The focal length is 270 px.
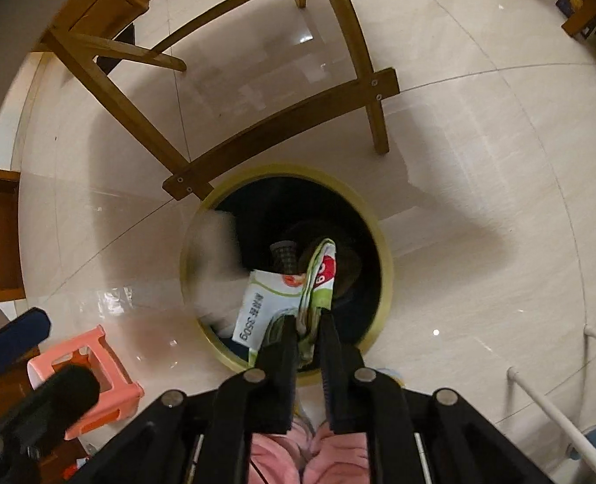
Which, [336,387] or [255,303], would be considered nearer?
[336,387]

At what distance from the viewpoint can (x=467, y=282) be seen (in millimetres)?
420

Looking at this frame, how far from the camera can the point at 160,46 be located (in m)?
0.507

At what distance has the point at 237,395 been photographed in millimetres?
66

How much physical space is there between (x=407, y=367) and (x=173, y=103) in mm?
858

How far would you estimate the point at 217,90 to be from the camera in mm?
581

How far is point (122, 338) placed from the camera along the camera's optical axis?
652 mm

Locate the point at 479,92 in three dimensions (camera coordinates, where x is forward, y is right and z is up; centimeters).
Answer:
(40.8, 38.2, 32.7)

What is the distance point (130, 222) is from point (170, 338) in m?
0.334

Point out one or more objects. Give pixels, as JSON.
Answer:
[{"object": "white rail", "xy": [569, 428]}, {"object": "pink stool", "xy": [100, 367]}, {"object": "paper", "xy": [218, 258]}]

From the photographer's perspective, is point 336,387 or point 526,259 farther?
point 526,259

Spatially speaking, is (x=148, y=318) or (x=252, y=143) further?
(x=148, y=318)

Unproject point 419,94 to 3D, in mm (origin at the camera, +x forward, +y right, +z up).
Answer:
(445, 243, 303)

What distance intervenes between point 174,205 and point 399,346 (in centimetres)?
58.7

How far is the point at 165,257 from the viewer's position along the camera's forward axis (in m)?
0.600

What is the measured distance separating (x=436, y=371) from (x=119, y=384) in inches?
32.59

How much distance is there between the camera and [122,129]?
67.1 cm

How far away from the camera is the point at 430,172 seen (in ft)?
1.451
